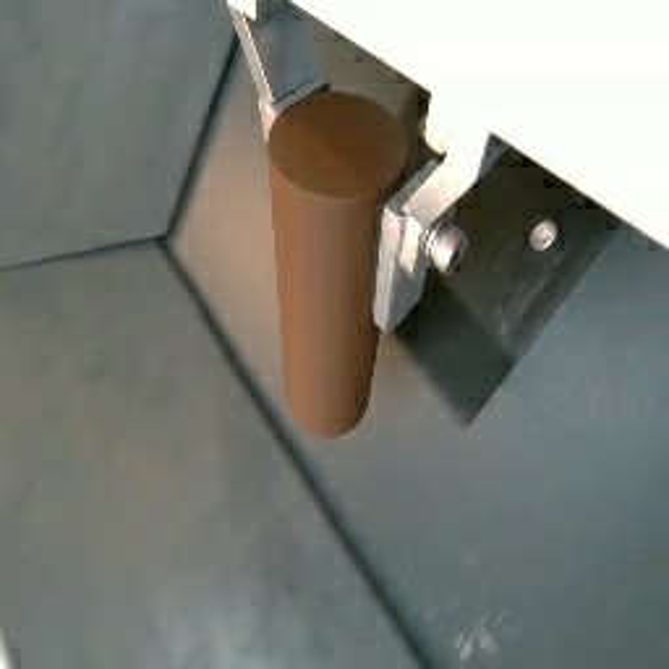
| the spot at column 246, row 479 or the spot at column 584, row 557 farther away | The spot at column 246, row 479. |
| range to the spot at column 53, row 320 | 34.7 centimetres. |
| d(the spot at column 53, row 320, the spot at column 27, row 40) | 16.2 centimetres. |
| the spot at column 534, row 466 distance from viewpoint | 22.1 centimetres. |
